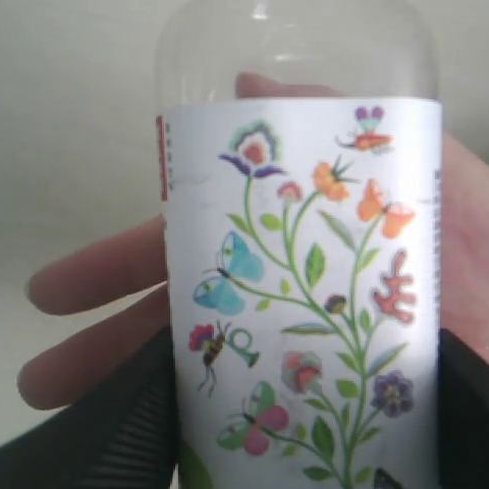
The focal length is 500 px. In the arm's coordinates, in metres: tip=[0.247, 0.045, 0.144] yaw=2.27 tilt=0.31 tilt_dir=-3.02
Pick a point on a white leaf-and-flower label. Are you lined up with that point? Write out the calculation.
White leaf-and-flower label: pixel (307, 294)
Spot straight below the gripper: (310, 365)
Gap right in the image ≈ -0.007 m
Gap up in the image ≈ 0.024 m
Image right, in the arm's axes = (cos(yaw), sin(yaw)) = (cos(2.27), sin(2.27)) = (-0.644, 0.765)
Image up, in the arm's axes = (-sin(yaw), cos(yaw)) = (-0.765, -0.644)
Move = gap right × image right + gap up × image up = -0.007 × (-0.644, 0.765) + 0.024 × (-0.765, -0.644) = (-0.014, -0.021) m
Target = tip + move = (0.247, 0.045) + (-0.014, -0.021) = (0.233, 0.024) m
Length of the move = √((-0.014)² + (-0.021)²) = 0.025 m
Lined up (within 0.02 m)? 0.025 ≥ 0.02, so no
